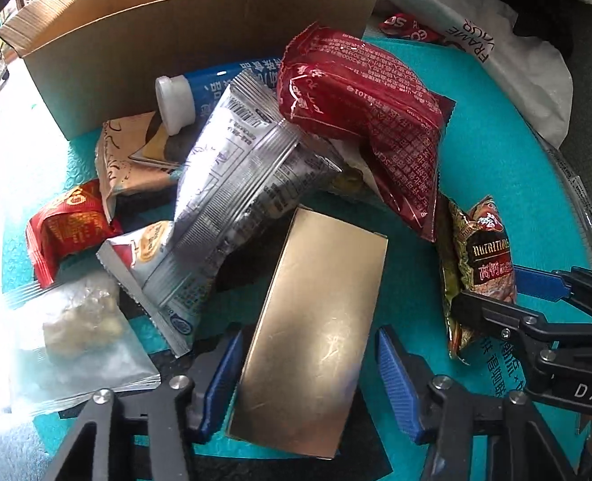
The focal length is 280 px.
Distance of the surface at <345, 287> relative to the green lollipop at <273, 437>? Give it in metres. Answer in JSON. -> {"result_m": null}
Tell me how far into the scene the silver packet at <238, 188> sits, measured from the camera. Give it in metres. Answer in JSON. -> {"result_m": 0.099}
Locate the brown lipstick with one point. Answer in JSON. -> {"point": null}
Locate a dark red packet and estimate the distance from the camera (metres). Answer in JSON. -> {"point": [367, 108], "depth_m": 0.102}
